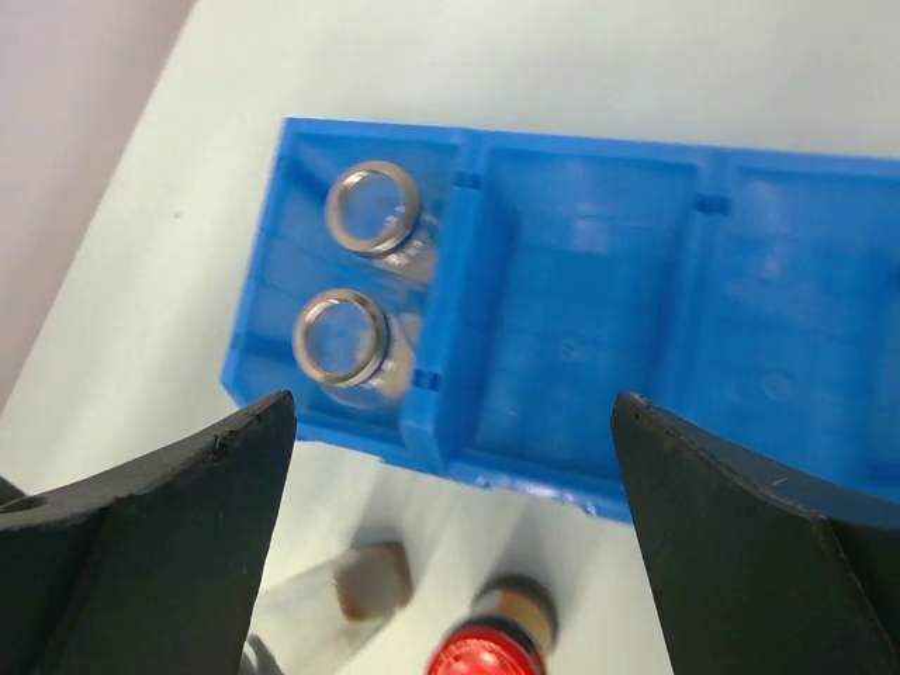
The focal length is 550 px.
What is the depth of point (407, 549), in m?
0.450
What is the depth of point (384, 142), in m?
0.390
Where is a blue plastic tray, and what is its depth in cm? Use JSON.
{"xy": [708, 298], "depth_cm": 31.5}
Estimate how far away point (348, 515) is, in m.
0.467
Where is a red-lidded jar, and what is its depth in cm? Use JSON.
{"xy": [508, 636], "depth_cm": 30.0}
